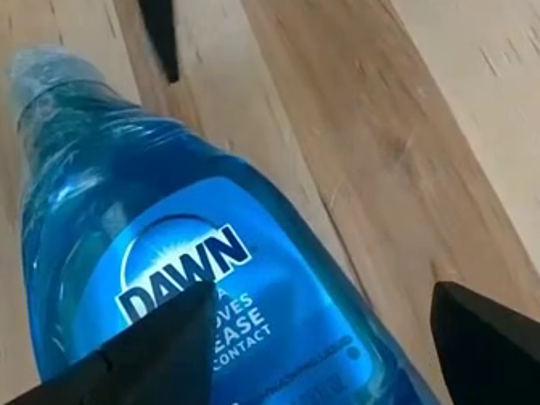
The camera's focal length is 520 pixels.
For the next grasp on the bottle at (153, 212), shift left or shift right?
left

